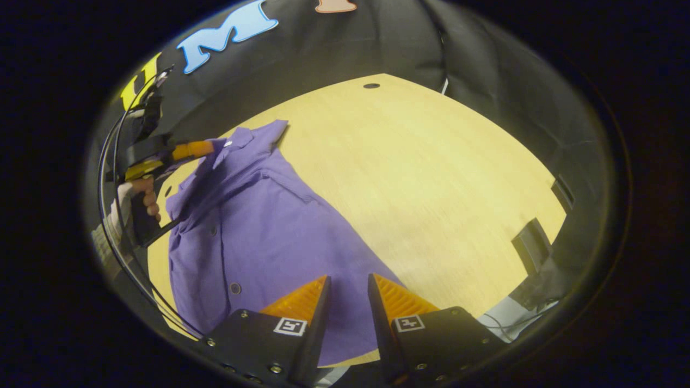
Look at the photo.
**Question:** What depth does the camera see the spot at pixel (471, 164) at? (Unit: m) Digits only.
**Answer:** 0.219

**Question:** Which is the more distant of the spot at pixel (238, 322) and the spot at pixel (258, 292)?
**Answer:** spot at pixel (258, 292)

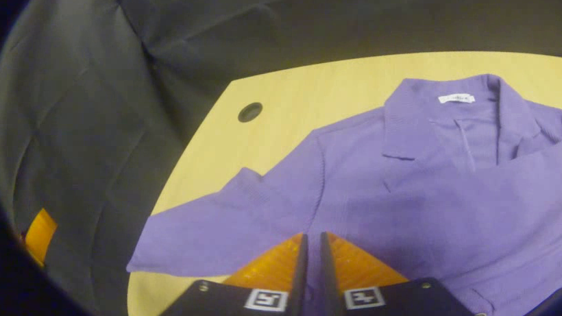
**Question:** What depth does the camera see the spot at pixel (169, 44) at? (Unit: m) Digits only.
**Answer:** 0.457

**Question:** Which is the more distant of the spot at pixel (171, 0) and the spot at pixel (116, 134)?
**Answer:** spot at pixel (116, 134)

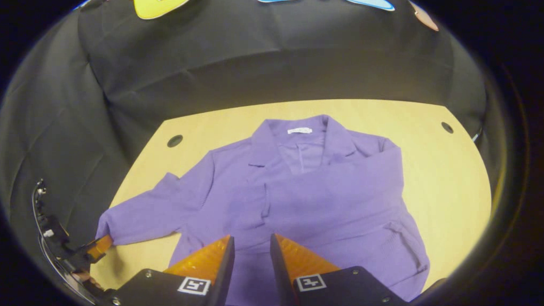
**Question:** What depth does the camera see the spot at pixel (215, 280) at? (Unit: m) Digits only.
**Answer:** 0.067

